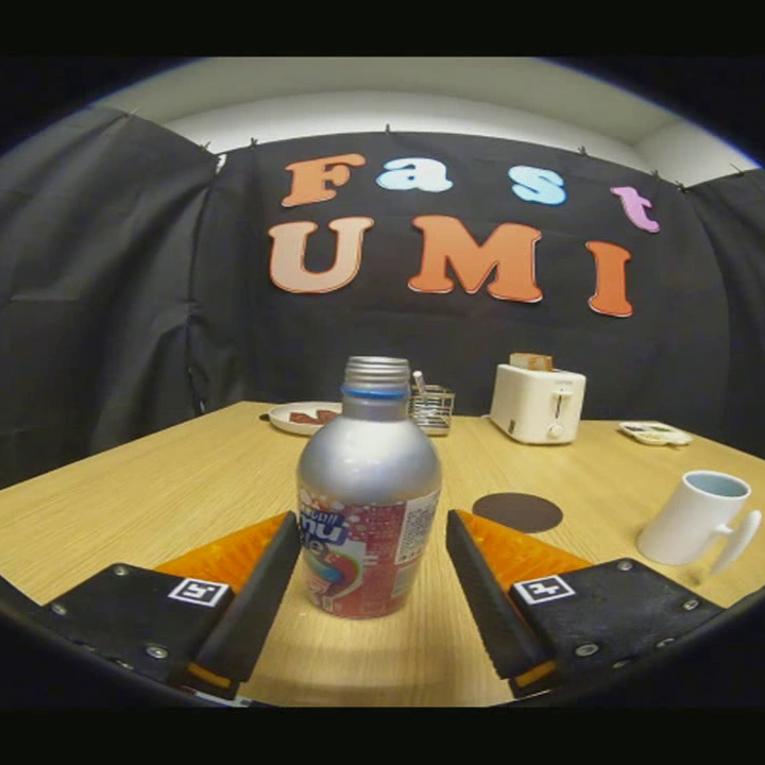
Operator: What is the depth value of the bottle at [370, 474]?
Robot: It's 144 millimetres away.
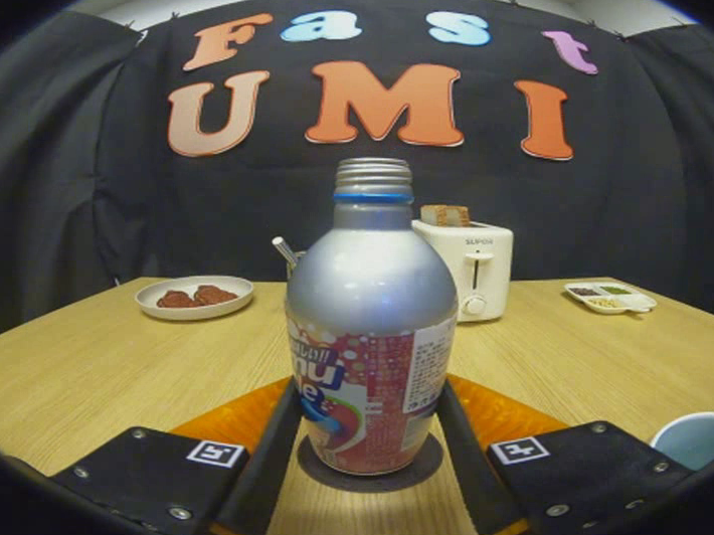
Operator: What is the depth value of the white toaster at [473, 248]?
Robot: It's 417 millimetres away.
